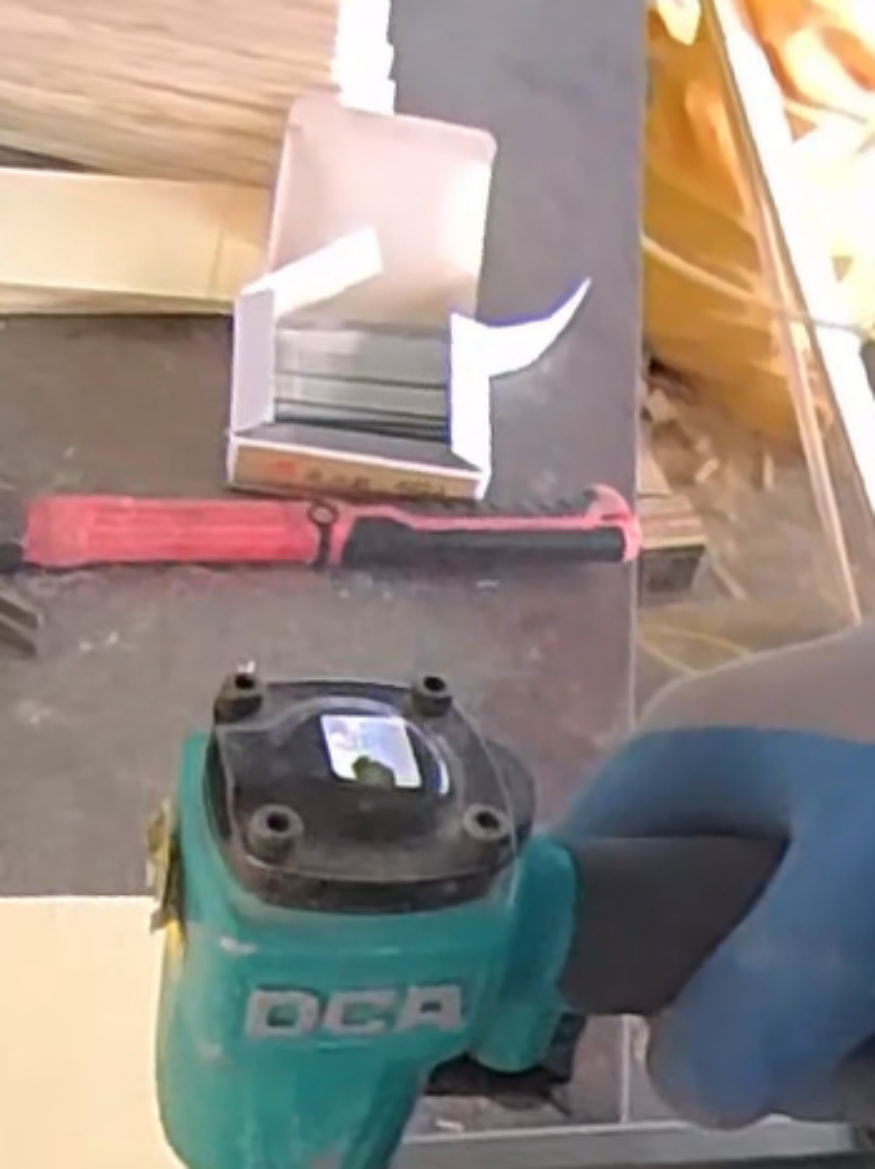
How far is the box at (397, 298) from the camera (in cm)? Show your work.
Opposite edges: (405, 114), (405, 498)
Physical size ≈ 20.2 cm
Size in pixels = 498 - 114 = 384 px
Focal length ≈ 1500 px
Depth = focal length × physical size / size in pixels = 1500 × 20.2 / 384 = 78.9 cm
